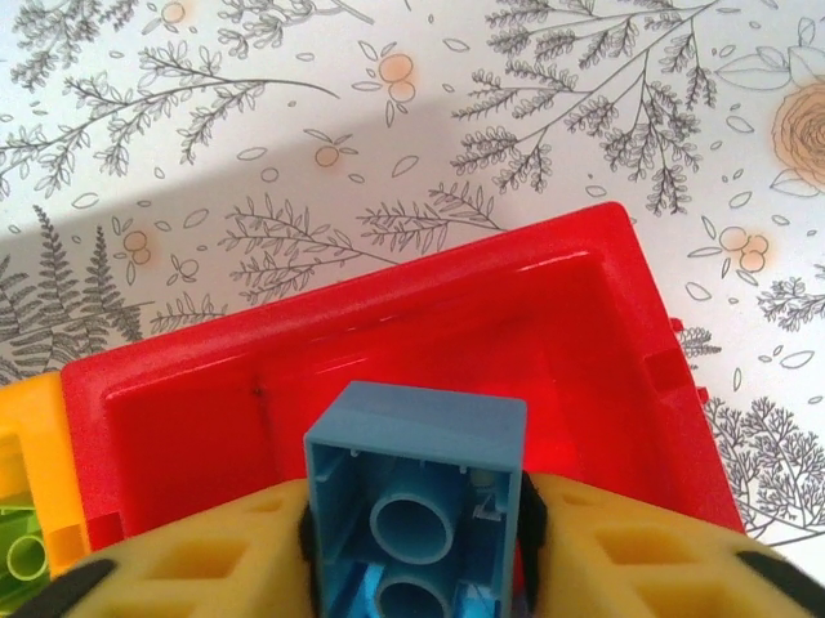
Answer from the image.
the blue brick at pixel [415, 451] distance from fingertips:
24 mm
